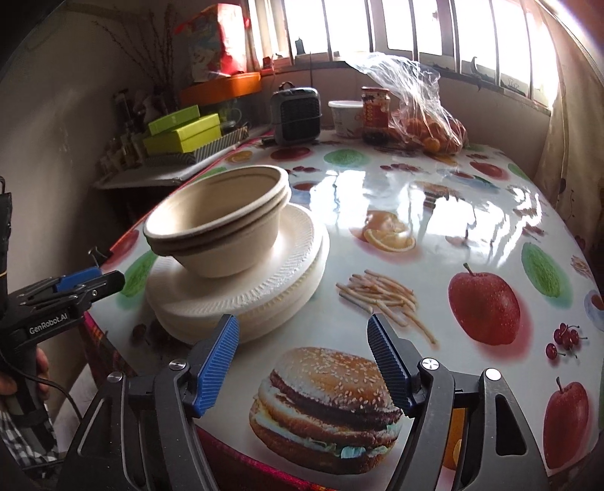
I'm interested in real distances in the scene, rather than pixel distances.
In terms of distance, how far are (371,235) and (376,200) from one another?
7.4cm

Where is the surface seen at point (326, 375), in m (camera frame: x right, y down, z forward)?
(0.017, 0.079, 0.140)

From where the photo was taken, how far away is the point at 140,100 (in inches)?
26.61

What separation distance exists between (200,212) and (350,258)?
15.9cm

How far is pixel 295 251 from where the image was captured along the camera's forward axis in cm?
18.8

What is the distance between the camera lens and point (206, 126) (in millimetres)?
542

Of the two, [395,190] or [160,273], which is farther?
[395,190]

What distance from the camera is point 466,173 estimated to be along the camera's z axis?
1.129 ft

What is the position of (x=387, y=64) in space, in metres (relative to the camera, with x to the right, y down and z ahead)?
(0.212, -0.473, 0.397)

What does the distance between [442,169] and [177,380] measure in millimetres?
470

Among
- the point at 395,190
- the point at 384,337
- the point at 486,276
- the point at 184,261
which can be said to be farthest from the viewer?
the point at 395,190

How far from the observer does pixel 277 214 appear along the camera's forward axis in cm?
16.7

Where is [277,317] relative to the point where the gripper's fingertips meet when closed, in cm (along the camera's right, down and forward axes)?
(-1.8, 0.5, 2.7)

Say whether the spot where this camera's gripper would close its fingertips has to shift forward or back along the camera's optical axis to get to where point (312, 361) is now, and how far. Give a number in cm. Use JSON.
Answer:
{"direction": "forward", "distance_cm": 1.9}

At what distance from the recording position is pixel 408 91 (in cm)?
40.5

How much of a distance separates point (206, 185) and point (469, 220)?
0.320 m

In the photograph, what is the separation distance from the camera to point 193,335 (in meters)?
0.150

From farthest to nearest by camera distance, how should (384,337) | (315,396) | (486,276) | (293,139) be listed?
(293,139), (486,276), (315,396), (384,337)

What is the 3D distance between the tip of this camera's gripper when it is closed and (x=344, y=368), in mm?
49

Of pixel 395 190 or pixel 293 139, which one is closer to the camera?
pixel 395 190

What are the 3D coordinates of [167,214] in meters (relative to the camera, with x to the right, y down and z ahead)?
(-0.128, -0.041, 0.193)

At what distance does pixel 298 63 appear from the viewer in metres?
0.603

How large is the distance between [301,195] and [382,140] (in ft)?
0.963

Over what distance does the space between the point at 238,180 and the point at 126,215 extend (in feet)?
3.282

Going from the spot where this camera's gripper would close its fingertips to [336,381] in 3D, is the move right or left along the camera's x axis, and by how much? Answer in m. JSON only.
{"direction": "right", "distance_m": 0.022}

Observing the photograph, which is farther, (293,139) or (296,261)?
(293,139)

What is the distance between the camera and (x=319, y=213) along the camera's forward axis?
276 mm
